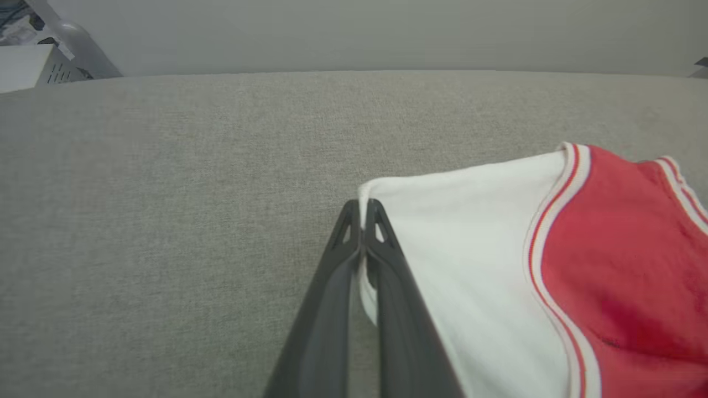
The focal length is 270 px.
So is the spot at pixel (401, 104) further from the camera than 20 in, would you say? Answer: Nope.
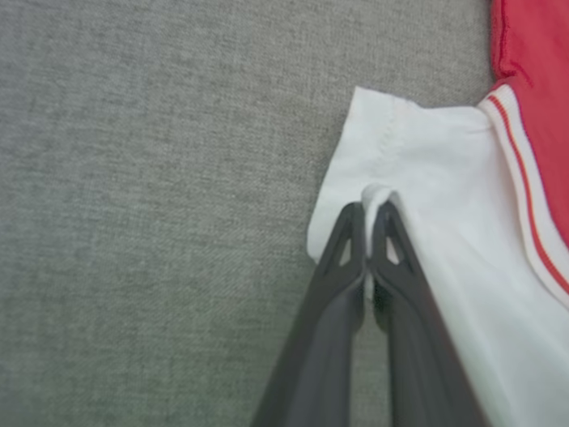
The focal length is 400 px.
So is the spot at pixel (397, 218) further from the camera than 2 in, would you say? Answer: Yep.
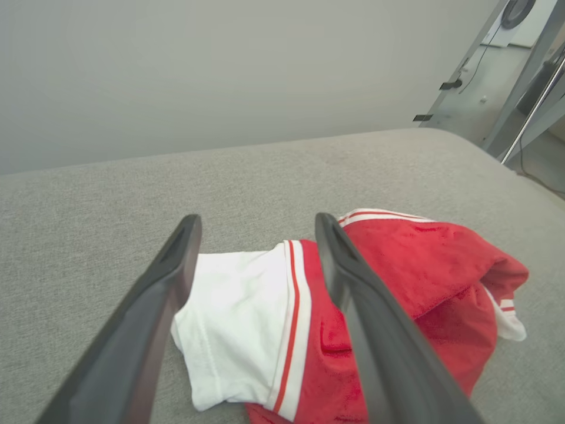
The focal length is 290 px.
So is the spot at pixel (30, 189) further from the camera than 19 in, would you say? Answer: Nope.
